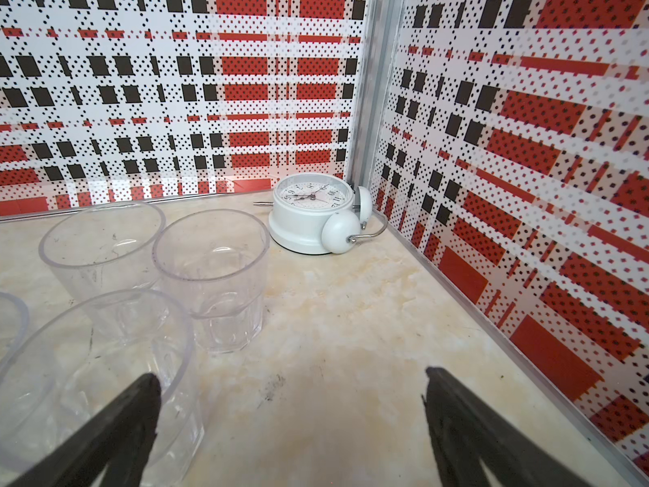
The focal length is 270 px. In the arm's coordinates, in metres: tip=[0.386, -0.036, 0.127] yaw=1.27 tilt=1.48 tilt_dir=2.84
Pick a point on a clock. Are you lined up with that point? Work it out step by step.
Clock: pixel (315, 224)
Spot straight below the gripper: below the picture
Offset right in the picture ≈ 0.028 m
Offset up in the picture ≈ 0.223 m
Picture right, in the arm's axes = (cos(yaw), sin(yaw)) = (cos(1.27), sin(1.27)) = (0.296, 0.955)
Picture up, in the arm's axes = (-sin(yaw), cos(yaw)) = (-0.955, 0.296)
Move = offset right × picture right + offset up × picture up = 0.028 × (0.296, 0.955) + 0.223 × (-0.955, 0.296) = (-0.205, 0.093) m
Goal = tip + move = (0.386, -0.036) + (-0.205, 0.093) = (0.181, 0.057) m
Length of the move = √((-0.205)² + 0.093²) = 0.225 m
Lined up (within 0.02 m)? 0.225 ≥ 0.02, so no
